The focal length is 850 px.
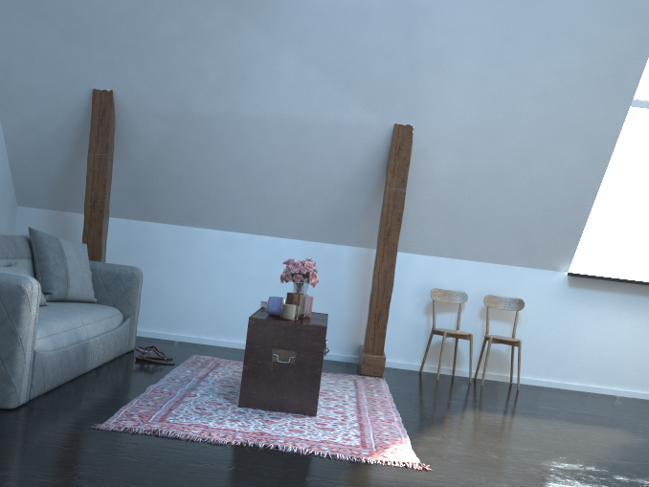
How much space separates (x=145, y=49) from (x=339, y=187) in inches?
69.6

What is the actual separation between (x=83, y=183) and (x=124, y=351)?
5.34ft

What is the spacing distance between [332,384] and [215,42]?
2.48 metres

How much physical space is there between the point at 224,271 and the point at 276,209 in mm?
696

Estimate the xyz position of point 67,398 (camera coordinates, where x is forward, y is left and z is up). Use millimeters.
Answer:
(4223, 1291, -779)

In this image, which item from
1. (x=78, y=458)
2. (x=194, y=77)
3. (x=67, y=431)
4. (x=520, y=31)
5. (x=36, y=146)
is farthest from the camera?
(x=36, y=146)

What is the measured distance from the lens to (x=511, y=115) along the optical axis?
6076 mm

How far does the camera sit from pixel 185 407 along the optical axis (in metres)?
4.36

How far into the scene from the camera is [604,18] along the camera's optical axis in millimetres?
5563

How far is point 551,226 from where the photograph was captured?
667cm

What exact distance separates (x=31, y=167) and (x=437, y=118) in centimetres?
322

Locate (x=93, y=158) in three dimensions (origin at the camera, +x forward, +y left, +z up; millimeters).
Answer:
(6298, 1719, 633)

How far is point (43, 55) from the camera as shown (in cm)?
609

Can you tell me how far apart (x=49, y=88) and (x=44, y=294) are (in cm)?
167

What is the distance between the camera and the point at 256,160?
21.4 ft

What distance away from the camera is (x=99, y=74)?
614 cm

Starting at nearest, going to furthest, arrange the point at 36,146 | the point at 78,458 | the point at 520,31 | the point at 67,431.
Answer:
the point at 78,458, the point at 67,431, the point at 520,31, the point at 36,146

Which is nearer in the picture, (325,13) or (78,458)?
(78,458)

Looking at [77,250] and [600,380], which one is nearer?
[77,250]

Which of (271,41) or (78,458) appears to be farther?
(271,41)

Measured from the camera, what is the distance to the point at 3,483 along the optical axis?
2774mm

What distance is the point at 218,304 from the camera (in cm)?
699

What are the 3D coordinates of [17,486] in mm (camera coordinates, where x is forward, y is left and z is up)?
(2764, 1013, -802)
